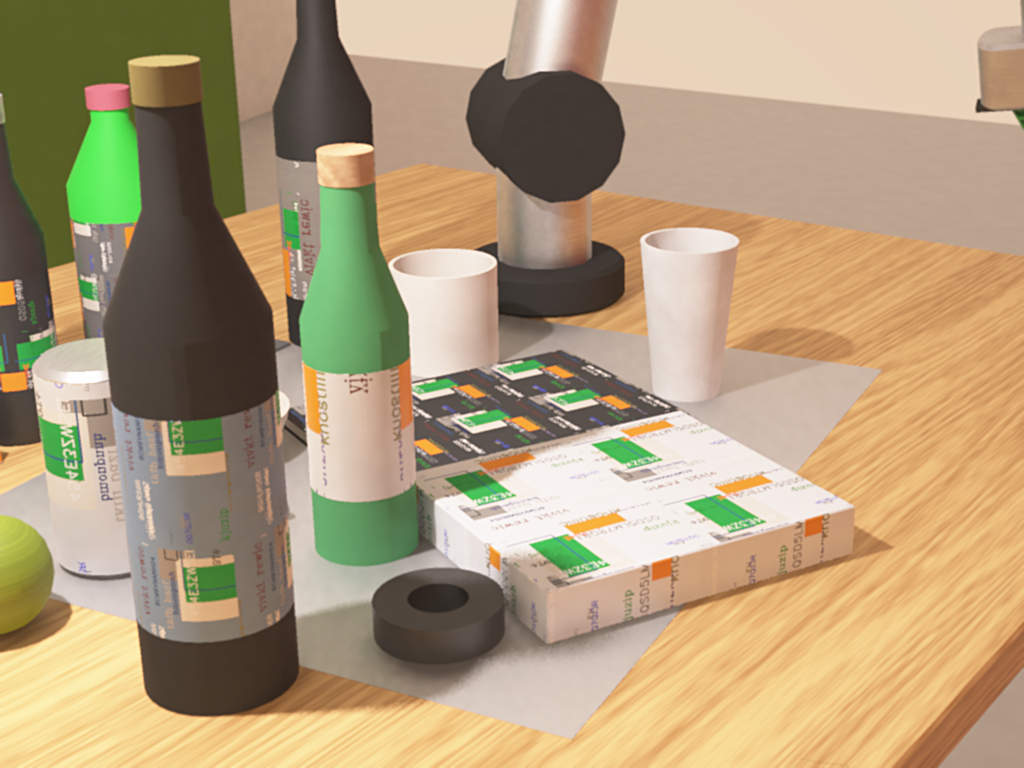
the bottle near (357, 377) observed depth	84.1 cm
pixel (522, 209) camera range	129.3 cm
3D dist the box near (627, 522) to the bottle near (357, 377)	16.8 cm
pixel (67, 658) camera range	79.2 cm
